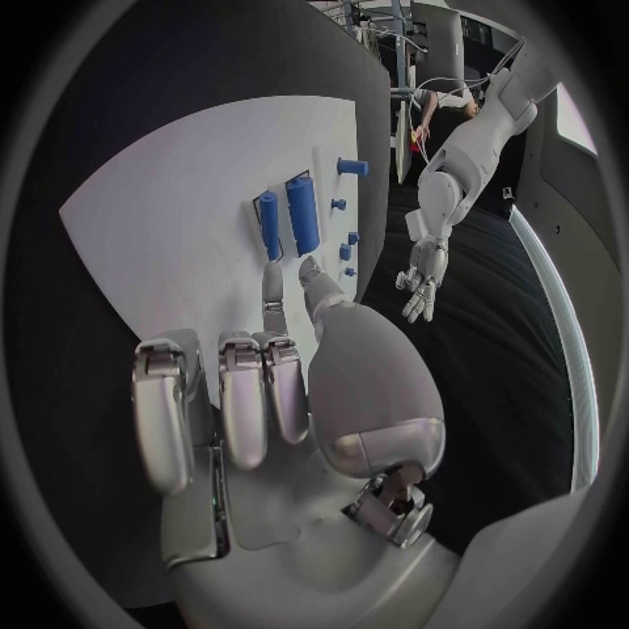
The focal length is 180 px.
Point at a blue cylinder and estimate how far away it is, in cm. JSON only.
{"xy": [300, 190], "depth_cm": 14.4}
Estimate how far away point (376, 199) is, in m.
0.489
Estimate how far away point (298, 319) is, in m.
0.250
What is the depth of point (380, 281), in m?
1.199
